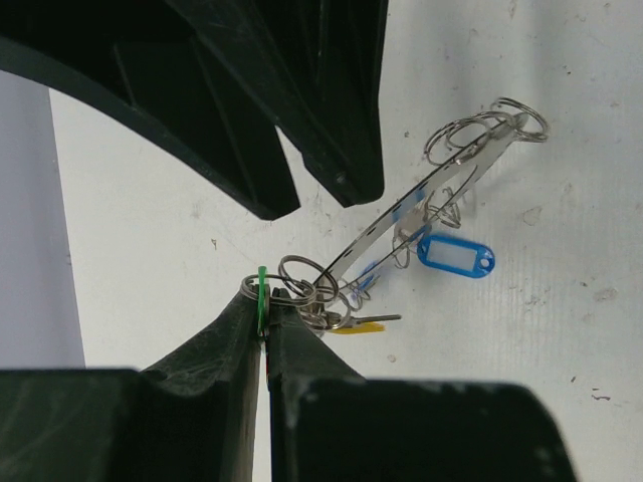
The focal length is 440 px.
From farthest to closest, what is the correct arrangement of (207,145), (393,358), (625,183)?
(393,358), (625,183), (207,145)

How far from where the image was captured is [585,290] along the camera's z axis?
0.871 ft

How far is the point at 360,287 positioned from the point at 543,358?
0.128m

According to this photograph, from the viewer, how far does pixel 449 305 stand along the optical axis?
0.308m

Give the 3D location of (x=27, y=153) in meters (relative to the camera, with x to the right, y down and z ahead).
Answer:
(-0.404, -0.121, 0.561)

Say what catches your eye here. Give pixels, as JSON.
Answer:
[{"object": "keyring", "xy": [421, 191]}]

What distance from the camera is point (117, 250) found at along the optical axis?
0.506 meters

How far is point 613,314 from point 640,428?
0.067m

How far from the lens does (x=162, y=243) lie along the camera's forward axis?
1.508 feet

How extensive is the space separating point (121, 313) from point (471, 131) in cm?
44.9

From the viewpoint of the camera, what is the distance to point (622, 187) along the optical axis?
25.0 cm

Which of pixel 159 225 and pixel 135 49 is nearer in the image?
pixel 135 49

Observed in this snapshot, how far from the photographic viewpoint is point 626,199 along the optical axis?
9.83 inches

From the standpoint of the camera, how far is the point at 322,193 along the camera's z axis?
34.8 cm

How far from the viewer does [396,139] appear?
1.016ft

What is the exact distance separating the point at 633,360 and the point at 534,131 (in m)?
0.142

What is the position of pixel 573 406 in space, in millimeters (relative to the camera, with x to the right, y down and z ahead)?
(154, 101, 278)

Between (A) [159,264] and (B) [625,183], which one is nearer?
(B) [625,183]
